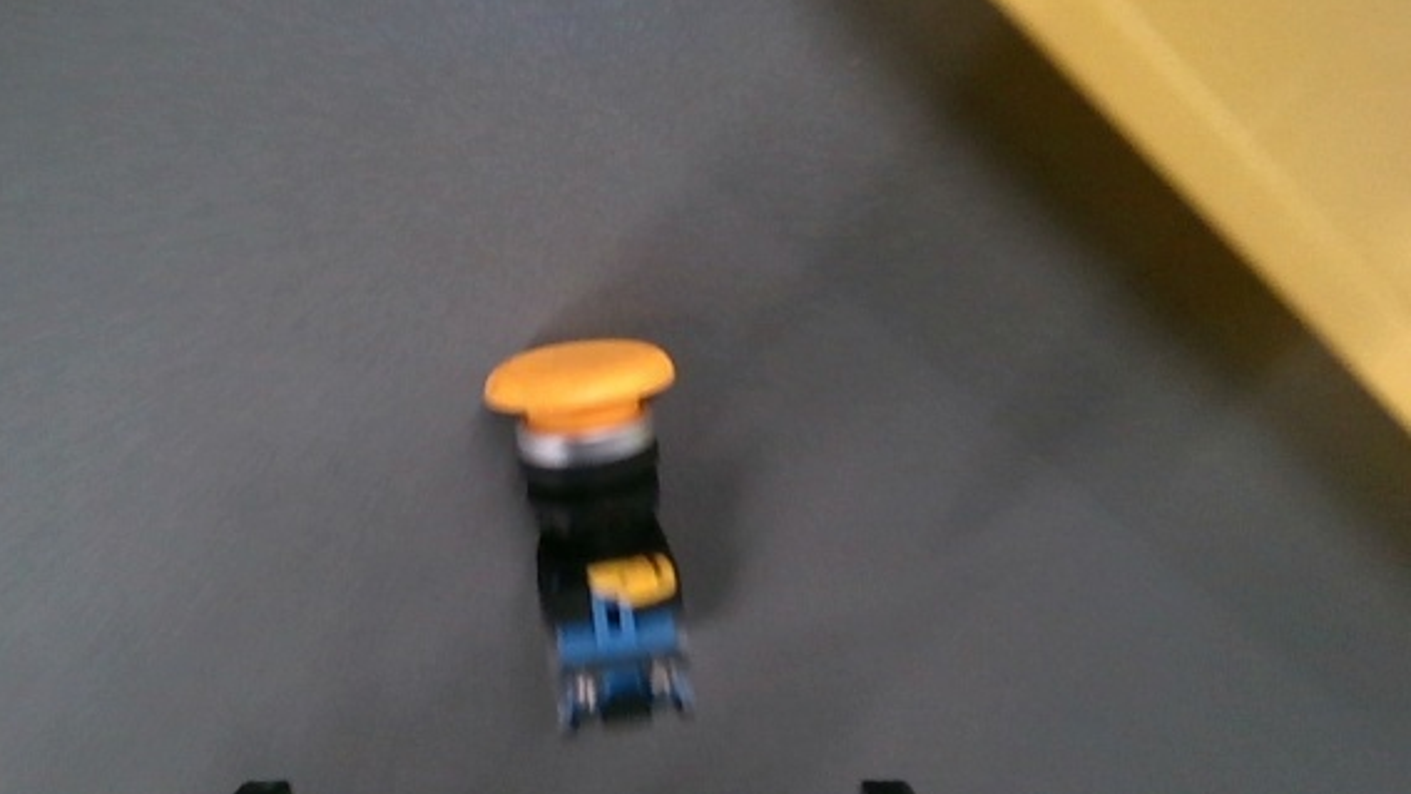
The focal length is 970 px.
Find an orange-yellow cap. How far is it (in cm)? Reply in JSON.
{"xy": [578, 387], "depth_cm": 19.1}
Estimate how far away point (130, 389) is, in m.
0.207
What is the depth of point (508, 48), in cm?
19.6
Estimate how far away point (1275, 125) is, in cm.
21.6
